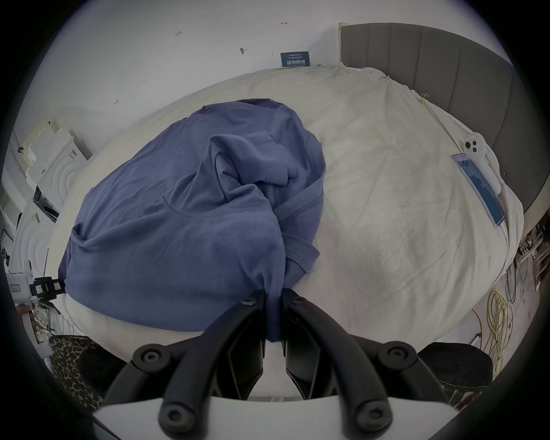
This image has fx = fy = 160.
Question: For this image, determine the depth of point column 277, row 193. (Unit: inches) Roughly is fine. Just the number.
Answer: 7

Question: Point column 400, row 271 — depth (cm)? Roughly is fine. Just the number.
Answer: 11

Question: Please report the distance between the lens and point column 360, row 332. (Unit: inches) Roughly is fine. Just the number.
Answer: 4

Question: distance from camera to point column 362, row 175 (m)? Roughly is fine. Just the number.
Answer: 0.16

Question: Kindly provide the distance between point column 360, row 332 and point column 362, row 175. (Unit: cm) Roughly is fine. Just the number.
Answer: 16

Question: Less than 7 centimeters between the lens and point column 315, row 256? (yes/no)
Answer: No

